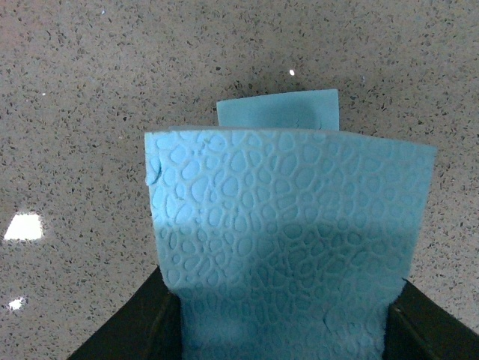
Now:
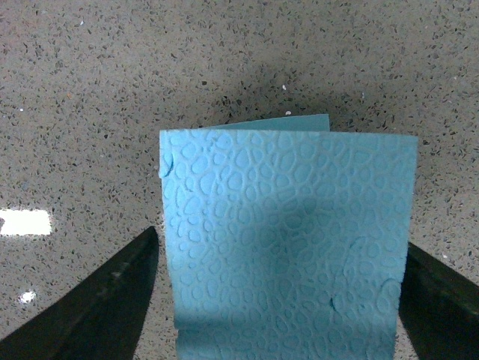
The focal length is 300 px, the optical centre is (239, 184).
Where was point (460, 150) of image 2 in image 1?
[451, 130]
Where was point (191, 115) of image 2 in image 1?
[206, 98]
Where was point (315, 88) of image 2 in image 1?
[320, 73]
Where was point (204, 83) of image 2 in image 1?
[218, 68]
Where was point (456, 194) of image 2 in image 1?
[448, 169]
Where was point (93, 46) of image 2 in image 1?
[113, 34]
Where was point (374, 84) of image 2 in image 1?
[373, 69]
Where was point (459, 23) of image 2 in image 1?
[448, 14]
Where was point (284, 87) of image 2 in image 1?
[291, 72]
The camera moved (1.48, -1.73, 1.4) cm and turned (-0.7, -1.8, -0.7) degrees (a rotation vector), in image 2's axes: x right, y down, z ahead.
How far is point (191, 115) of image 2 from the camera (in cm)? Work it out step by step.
Same point in image 1: (206, 98)
Lens distortion: small
Without the rotation = (206, 98) rotated by (0.7, 1.8, 0.7) degrees = (216, 94)
Parallax in x = 216 − 191 = 25 px
Pixels from centre = 216 − 239 = -23 px
Depth = (focal length × move right − pixels from centre × move ahead) / parallax = (300 × 1.48 − (-23) × 1.4) / 25 = (444 − (-32.2)) / 25 = 476.2 / 25 = 19.0 cm
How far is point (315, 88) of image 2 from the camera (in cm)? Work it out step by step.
Same point in image 1: (320, 73)
Lens distortion: small
Without the rotation = (320, 73) rotated by (0.7, 1.8, 0.7) degrees = (332, 69)
Parallax in y = 69 − 88 = -19 px
Pixels from centre = 69 − 184 = -115 px
Depth = (focal length × move down − pixels from centre × move ahead) / parallax = (300 × (-1.73) − (-115) × 1.4) / (-19) = (-519 − (-161)) / (-19) = -358 / (-19) = 18.8 cm
